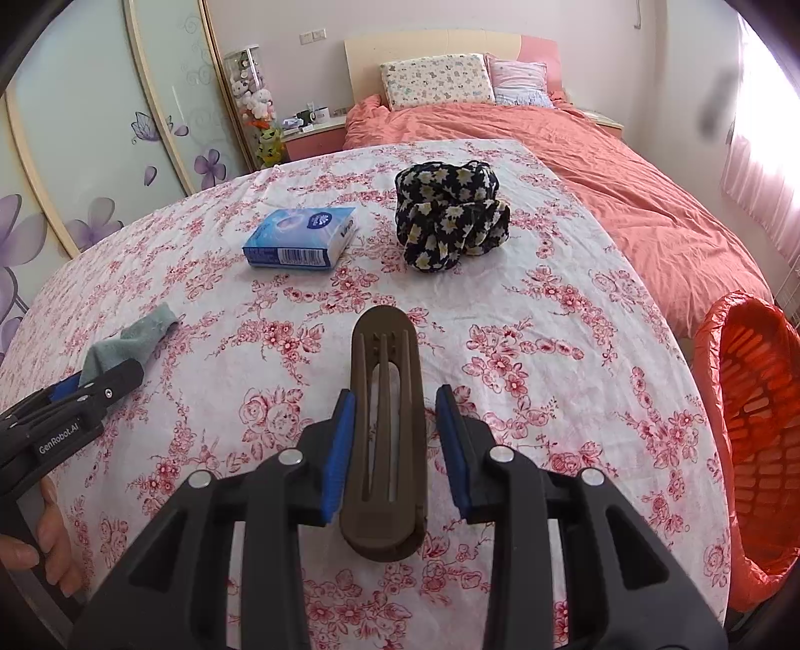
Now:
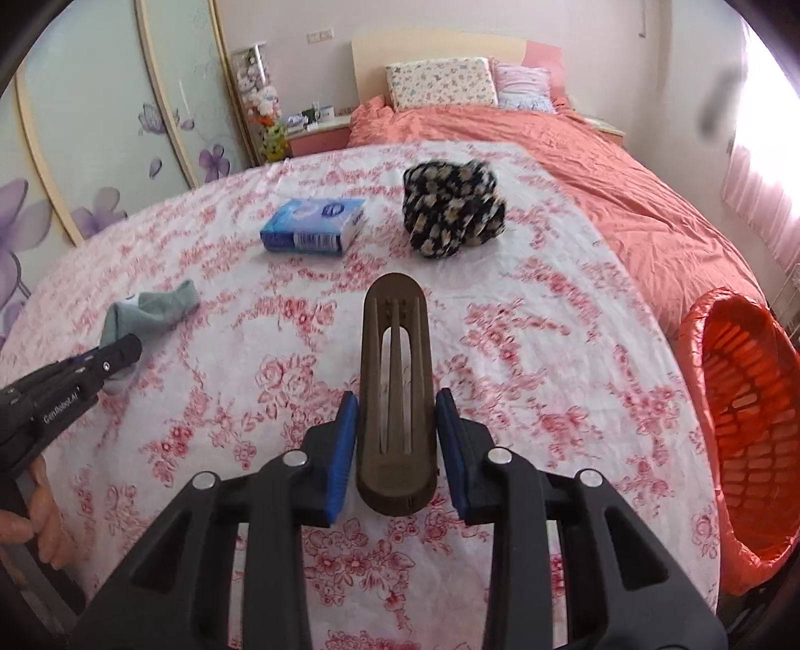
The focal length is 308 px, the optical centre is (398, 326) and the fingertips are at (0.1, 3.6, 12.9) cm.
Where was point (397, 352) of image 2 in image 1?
[386, 391]
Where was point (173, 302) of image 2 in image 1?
[153, 328]
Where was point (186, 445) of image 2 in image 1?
[173, 484]
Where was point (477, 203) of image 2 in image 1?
[478, 210]
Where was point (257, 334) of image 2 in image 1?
[240, 364]
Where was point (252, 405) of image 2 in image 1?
[236, 444]
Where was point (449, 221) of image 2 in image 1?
[446, 232]
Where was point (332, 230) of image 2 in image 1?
[318, 243]
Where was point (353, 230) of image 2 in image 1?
[342, 242]
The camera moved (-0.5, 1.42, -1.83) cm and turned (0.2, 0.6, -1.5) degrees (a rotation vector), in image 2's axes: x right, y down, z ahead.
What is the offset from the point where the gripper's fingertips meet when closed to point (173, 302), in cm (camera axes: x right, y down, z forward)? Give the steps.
In image 1: (153, 328)
Lens distortion: too large to triangulate
Depth: about 17.6 cm
Right of the camera: about -16.1 cm
Down from the camera: about -1.7 cm
Offset = (right, down, depth) - fingertips = (-16.1, -1.7, 17.6) - (0.1, 3.6, 12.9) = (-16.2, -5.3, 4.7) cm
Between the fingers? no
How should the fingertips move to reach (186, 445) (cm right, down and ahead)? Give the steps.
In image 1: (173, 484)
Lens distortion: too large to triangulate
Depth: about 12.8 cm
Right of the camera: about -11.4 cm
Down from the camera: about 6.4 cm
Offset = (right, down, depth) - fingertips = (-11.4, 6.4, 12.8) - (0.1, 3.6, 12.9) = (-11.5, 2.8, -0.1) cm
Between the fingers? no
